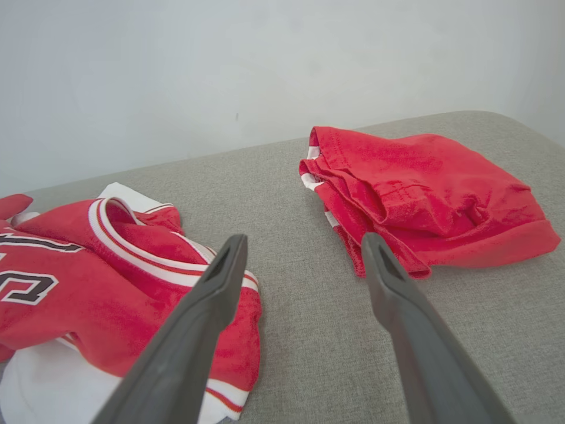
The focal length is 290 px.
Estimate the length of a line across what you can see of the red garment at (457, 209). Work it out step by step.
Real size ≈ 15.5 cm
Edges: (322, 200), (544, 215)
Apparent size = √((544 − 322)² + (215 − 200)²) = 223 px
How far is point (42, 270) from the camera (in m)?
0.179
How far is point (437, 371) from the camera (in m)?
0.061
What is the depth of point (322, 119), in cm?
55.0
